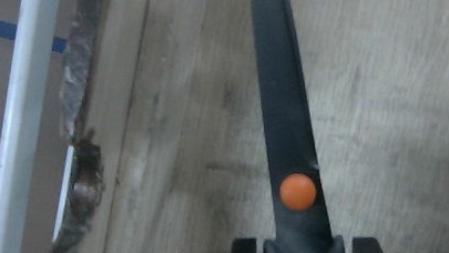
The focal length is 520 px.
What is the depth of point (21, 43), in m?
0.179
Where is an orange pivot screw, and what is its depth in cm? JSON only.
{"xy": [298, 192], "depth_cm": 14.3}
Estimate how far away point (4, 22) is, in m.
0.315
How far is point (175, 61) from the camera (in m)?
0.186
